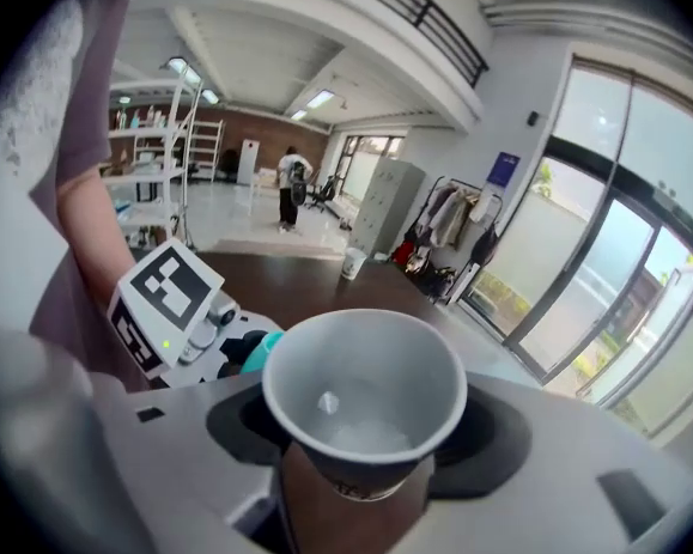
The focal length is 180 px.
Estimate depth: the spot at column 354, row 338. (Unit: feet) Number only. 0.3
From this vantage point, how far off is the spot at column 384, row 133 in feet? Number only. 11.8
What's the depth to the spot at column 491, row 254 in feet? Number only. 5.1
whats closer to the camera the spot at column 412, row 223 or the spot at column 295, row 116 spot at column 412, row 223
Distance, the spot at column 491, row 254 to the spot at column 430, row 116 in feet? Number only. 8.5
